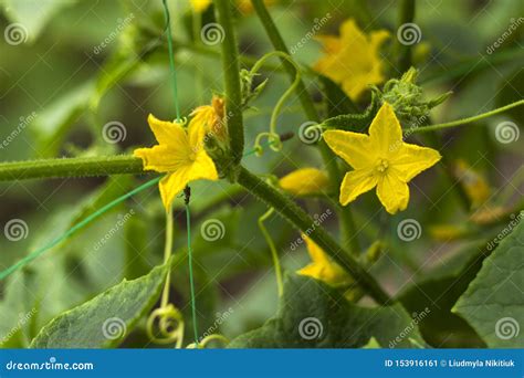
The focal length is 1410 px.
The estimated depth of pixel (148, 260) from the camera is 26.3in.
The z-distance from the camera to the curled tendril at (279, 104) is 21.8in.
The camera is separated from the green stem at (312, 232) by 21.1in.
